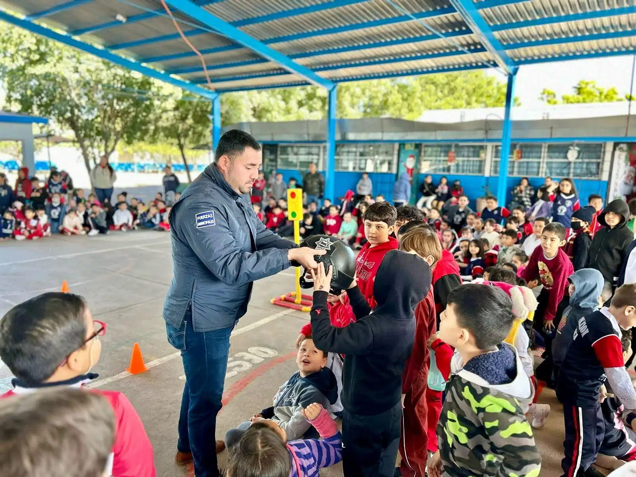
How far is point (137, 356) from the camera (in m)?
4.430
